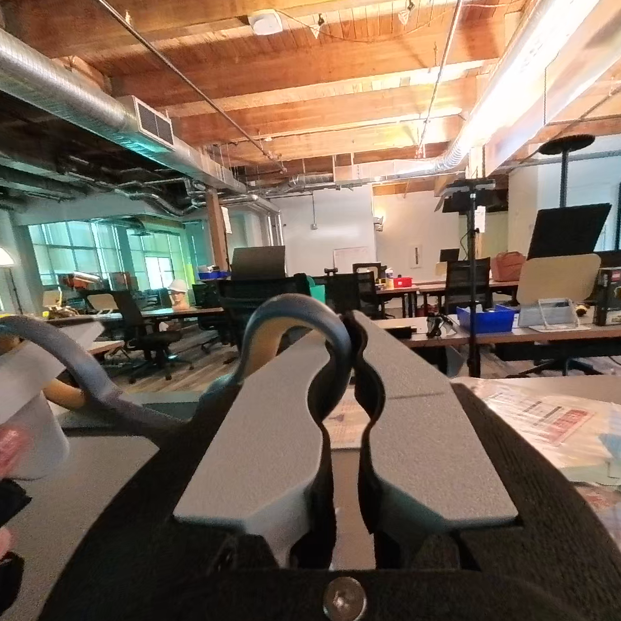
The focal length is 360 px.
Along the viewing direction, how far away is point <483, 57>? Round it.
~4.0 m.
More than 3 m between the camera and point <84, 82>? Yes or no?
Yes.
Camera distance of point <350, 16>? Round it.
~3.9 m.
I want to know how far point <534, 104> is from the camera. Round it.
~4.4 m.
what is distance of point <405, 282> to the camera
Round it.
~4.3 m.
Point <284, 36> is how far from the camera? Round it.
~4.2 m.
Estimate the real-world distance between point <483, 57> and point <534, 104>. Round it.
~0.9 m.
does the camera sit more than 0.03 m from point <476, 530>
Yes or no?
Yes.
